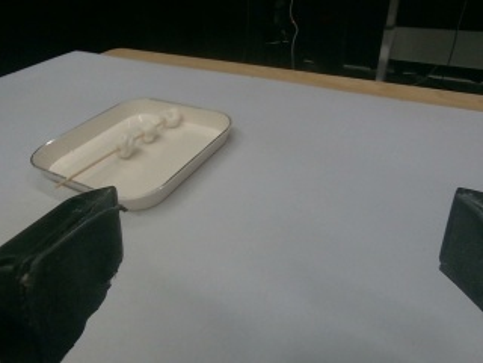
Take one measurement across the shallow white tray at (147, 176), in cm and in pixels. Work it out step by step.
Actual span ≈ 15.4 cm
Opposite edges: (73, 188), (215, 112)
Apparent span = sqrt((215 - 73)^2 + (188 - 112)^2) = 161 px
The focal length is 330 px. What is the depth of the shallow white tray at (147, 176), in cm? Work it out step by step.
Distance = focal length * actual span / apparent span = 330 * 15.4 / 161 = 31.6 cm
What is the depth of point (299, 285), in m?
0.196
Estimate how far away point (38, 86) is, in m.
0.488
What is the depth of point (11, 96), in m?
0.466
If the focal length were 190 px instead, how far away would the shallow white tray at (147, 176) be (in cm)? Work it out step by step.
Distance = focal length * actual span / apparent span = 190 * 15.4 / 161 = 18.2 cm
